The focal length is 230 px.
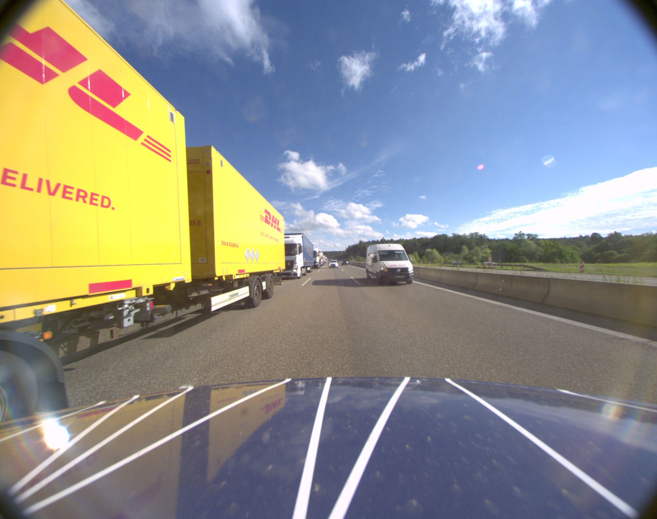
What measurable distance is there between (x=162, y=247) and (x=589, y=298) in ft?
31.9

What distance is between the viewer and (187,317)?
5.87 meters

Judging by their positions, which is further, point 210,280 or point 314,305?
point 314,305

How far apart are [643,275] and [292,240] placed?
30413mm

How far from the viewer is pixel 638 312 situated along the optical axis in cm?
504

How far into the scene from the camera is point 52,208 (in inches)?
81.9

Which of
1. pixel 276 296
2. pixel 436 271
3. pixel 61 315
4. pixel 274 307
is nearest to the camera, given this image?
pixel 61 315

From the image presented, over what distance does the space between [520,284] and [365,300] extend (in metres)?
5.52

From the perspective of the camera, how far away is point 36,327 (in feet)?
6.54

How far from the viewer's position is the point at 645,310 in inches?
194

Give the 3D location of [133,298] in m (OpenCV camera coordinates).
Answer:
(-2.46, 0.45, 2.89)

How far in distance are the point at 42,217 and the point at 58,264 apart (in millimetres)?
418

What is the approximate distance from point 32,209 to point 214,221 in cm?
316

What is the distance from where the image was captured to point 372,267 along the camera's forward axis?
15.4m

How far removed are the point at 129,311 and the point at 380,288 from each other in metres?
11.3

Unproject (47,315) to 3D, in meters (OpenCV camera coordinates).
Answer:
(-2.47, 0.47, 2.01)

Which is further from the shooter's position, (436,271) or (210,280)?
(436,271)

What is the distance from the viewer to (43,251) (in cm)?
201

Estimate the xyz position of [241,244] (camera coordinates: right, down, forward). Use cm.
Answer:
(-250, -49, 651)

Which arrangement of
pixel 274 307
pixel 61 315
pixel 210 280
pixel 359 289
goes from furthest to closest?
pixel 359 289 > pixel 274 307 > pixel 210 280 > pixel 61 315

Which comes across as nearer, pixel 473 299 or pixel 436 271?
pixel 473 299

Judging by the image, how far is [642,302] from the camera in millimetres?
5002

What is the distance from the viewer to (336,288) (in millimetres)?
13307
